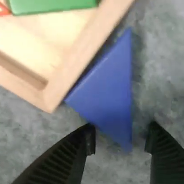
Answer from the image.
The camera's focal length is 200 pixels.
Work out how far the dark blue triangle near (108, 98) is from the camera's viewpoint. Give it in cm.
~10 cm.

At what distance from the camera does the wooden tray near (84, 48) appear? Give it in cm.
~9 cm.

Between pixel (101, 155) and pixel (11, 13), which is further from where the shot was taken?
Pixel (101, 155).

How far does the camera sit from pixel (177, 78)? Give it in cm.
~11 cm.

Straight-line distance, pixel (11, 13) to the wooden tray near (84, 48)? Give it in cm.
~3 cm.

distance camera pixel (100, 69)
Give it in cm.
~10 cm.

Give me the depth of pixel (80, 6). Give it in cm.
~8 cm.

